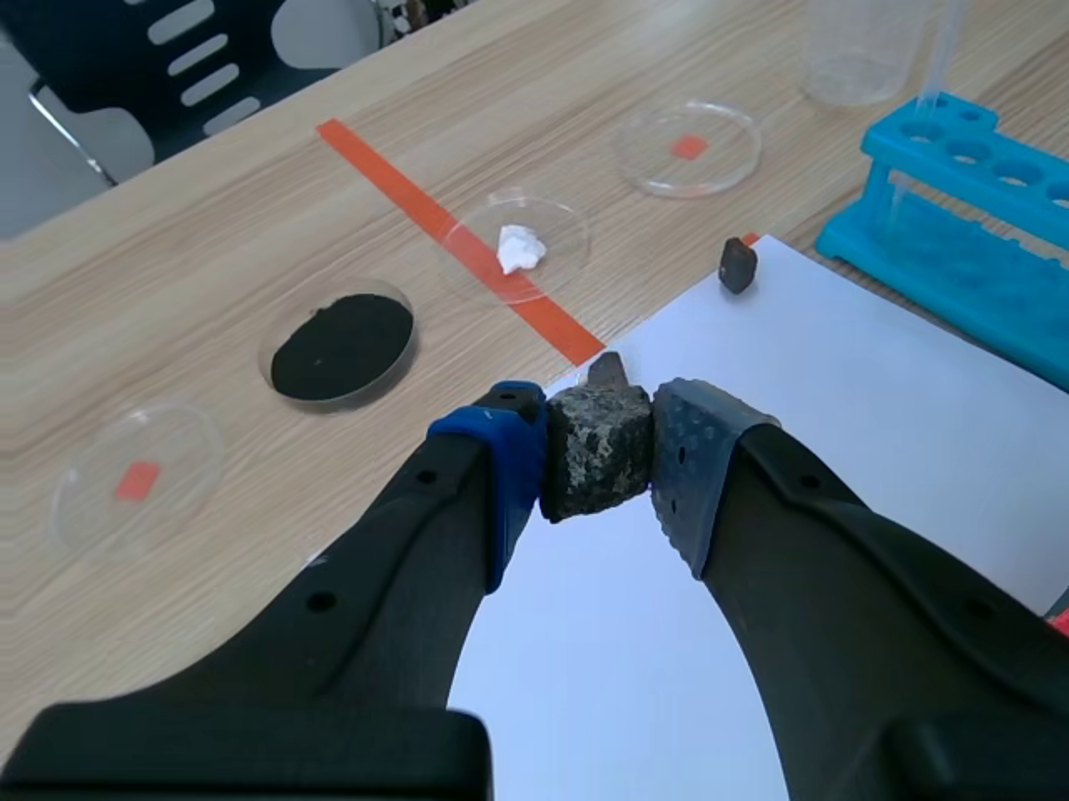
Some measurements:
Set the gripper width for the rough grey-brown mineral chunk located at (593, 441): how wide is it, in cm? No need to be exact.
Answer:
approximately 2 cm
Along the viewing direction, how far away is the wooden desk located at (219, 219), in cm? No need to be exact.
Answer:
approximately 46 cm
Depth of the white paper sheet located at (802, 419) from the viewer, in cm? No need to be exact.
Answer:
approximately 30 cm
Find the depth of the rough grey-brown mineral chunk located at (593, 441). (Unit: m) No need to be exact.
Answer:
approximately 0.14 m
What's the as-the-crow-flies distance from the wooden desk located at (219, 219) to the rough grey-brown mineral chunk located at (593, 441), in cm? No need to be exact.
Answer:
approximately 42 cm
